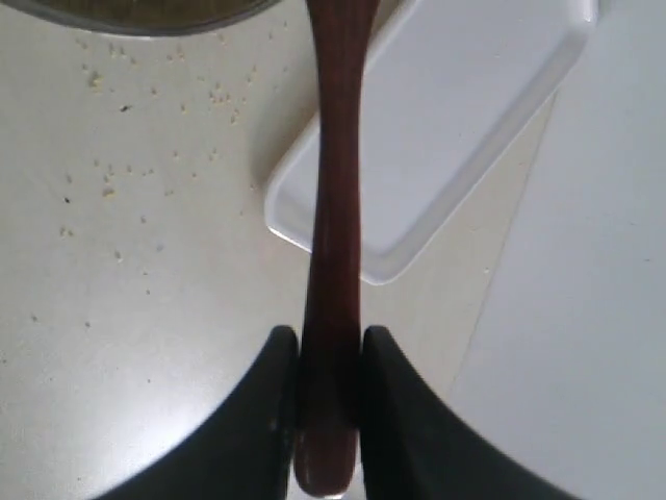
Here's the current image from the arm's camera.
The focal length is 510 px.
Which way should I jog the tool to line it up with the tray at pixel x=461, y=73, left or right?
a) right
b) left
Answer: a
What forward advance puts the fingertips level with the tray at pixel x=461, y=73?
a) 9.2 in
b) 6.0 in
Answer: a
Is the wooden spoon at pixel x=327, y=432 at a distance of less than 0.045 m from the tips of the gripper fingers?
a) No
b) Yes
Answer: b
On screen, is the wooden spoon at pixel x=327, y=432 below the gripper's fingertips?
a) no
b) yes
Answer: b
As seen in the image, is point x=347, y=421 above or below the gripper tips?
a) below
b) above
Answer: a
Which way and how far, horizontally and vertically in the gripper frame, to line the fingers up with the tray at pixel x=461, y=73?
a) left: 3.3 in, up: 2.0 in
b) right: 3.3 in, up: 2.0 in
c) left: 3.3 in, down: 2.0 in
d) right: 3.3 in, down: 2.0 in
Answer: b
